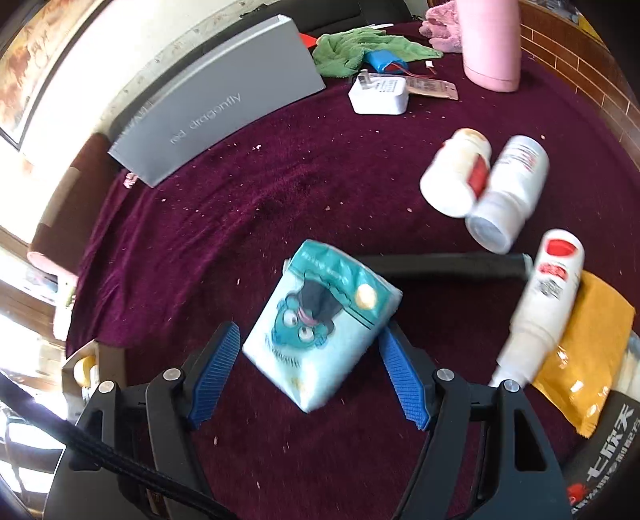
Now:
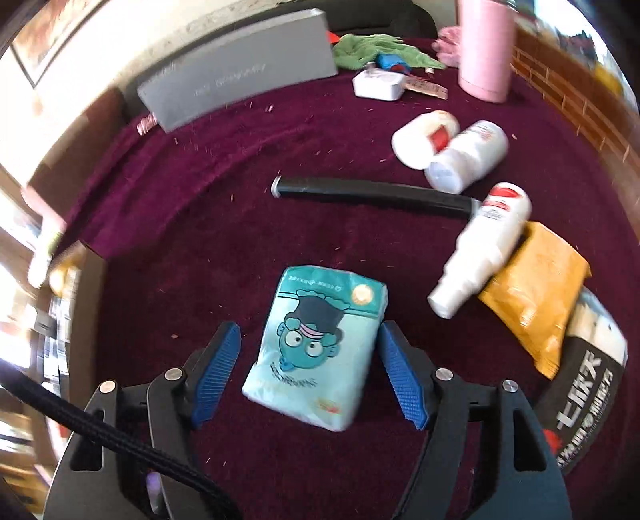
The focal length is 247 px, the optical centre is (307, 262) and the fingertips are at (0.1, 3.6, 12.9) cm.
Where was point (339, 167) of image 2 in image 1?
[358, 226]
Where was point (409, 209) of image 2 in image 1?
[459, 284]
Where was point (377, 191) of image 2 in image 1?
[418, 267]
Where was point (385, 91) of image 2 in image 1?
[389, 104]
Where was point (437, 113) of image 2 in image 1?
[463, 133]
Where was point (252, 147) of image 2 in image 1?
[247, 205]
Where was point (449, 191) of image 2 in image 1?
[498, 250]
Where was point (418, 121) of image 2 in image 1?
[446, 152]
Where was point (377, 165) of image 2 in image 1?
[406, 217]
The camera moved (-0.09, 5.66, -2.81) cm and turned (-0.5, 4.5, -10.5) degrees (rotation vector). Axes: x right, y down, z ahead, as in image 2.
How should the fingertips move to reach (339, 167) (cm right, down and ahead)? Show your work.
Same point in image 1: (358, 226)
Lens distortion: too large to triangulate
Depth by eye: about 18.2 cm
Right of the camera: about 2.4 cm
Down from the camera: about -7.5 cm
From the fingertips = (right, down, depth) - fingertips = (2.4, -7.5, 18.2) - (0.1, 3.6, 12.9) = (2.3, -11.1, 5.3) cm
Would the fingertips close on that exact spot? no
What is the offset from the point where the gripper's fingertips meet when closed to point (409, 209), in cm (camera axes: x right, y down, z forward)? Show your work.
Same point in image 1: (459, 284)
Lens distortion: too large to triangulate
Depth by eye: about 14.8 cm
Right of the camera: about 6.6 cm
Down from the camera: about -3.4 cm
From the fingertips = (right, down, depth) - fingertips = (6.6, -3.4, 14.8) - (0.1, 3.6, 12.9) = (6.5, -7.0, 1.9) cm
Would the fingertips close on that exact spot? no
